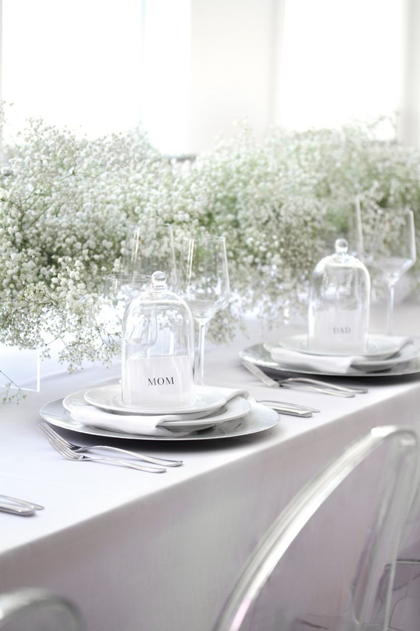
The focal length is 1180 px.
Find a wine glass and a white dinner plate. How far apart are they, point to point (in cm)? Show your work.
Wine glass: pixel (203, 284), depth ≈ 185.2 cm
White dinner plate: pixel (219, 431), depth ≈ 153.2 cm
Offset in the image plane ≈ 20.0 cm
Depth offset = 185.2 - 153.2 = 32.0 cm
Straight-line distance = √(offset in the image plane² + depth offset²) = √(20.0² + 32.0²) = 37.7 cm
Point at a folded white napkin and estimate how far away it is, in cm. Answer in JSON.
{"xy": [142, 420], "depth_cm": 148.8}
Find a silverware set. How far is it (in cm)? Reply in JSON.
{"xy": [108, 460], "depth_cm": 143.0}
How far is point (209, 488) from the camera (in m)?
1.404
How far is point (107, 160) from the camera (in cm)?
202.3
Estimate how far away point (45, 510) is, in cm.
127.1
